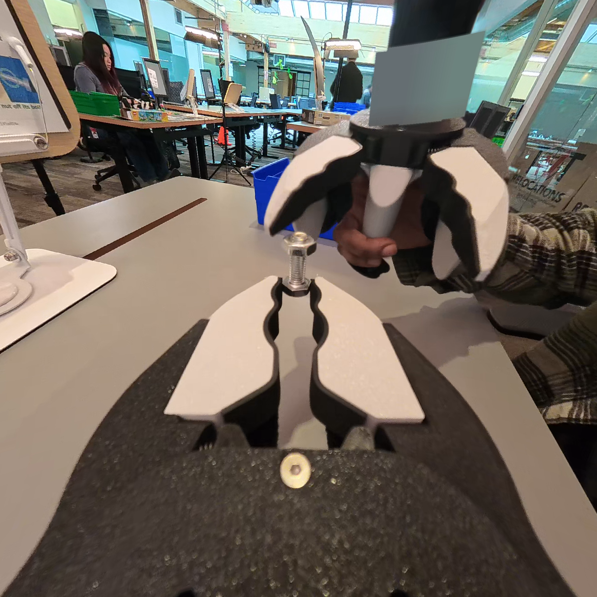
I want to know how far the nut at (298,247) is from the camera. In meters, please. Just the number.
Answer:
0.108
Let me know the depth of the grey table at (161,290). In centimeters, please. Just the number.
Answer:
33.5
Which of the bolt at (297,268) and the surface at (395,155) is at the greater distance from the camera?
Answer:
surface at (395,155)
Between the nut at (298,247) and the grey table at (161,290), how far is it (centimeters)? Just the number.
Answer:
29.1
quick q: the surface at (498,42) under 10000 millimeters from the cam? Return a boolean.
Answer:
true
